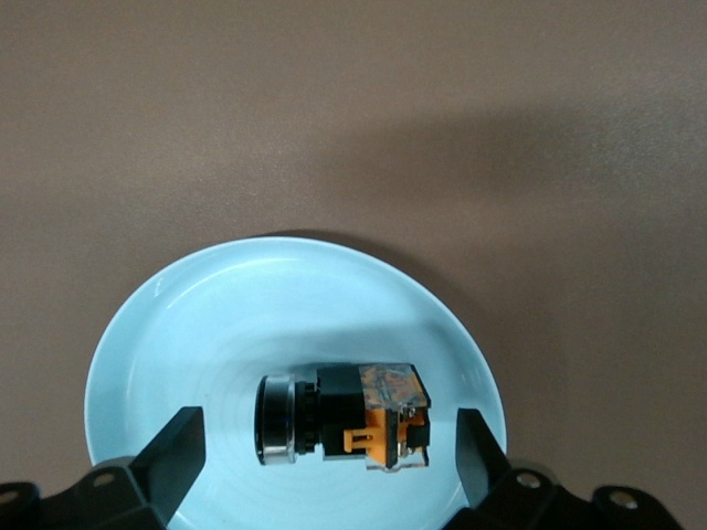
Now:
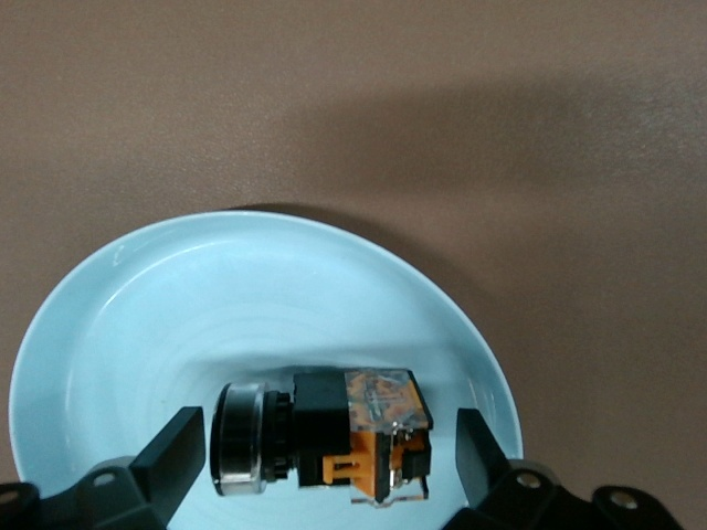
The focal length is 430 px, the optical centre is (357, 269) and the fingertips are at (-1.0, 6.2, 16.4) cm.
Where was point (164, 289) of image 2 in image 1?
[209, 301]
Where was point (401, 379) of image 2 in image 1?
[405, 371]
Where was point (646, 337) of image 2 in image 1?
[606, 333]
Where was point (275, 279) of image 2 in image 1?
[301, 291]
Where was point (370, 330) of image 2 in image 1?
[379, 332]
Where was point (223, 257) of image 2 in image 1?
[258, 274]
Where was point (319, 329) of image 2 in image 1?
[337, 332]
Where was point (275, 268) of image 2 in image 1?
[301, 282]
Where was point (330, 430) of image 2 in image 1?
[349, 408]
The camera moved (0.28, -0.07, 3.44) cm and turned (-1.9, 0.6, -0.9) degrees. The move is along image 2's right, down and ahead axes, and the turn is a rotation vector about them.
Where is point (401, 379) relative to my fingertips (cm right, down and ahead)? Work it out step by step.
Match in image 1: (405, 371)
Lens distortion: small
Corrected for the turn = (405, 371) rotated by (1.9, -0.6, 0.9) degrees = (399, 357)
Disparity in y = 357 - 379 = -22 px
Pixels from centre = 357 - 269 = 88 px
Depth = (focal length · move down - pixels from centre · move ahead) / disparity = (430 · (-0.07) - 88 · 3.44) / (-22) = (-30.1 - 302.72) / (-22) = -332.82 / (-22) = 15.1 cm
Right of the camera = (x - centre x) · depth / focal length = (401 - 357) · 15.1 / 430 = 1.5 cm
Down from the camera = (y - centre y) · depth / focal length = (379 - 269) · 15.1 / 430 = 3.9 cm
From the fingertips = (right, down, depth) - fingertips = (1.5, 3.9, 15.1) - (-1.0, 6.2, 16.4) = (2.5, -2.3, -1.3) cm
Between the fingers? no
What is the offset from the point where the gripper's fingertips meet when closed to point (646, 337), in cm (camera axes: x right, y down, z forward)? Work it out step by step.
Match in image 1: (606, 333)
Lens distortion: small
Corrected for the turn = (606, 333) rotated by (1.9, -0.6, 0.9) degrees = (598, 322)
Disparity in x = 598 - 646 = -48 px
Pixels from centre = 598 - 357 = 241 px
Depth = (focal length · move right - pixels from centre · move ahead) / disparity = (430 · 0.28 - 241 · 3.44) / (-48) = (120.4 - 829.04) / (-48) = -708.64 / (-48) = 14.8 cm
Right of the camera ≈ 10.1 cm
Down from the camera ≈ 2.4 cm
From the fingertips = (right, down, depth) - fingertips = (10.1, 2.4, 14.8) - (-1.0, 6.2, 16.4) = (11.1, -3.8, -1.6) cm
Between the fingers? no
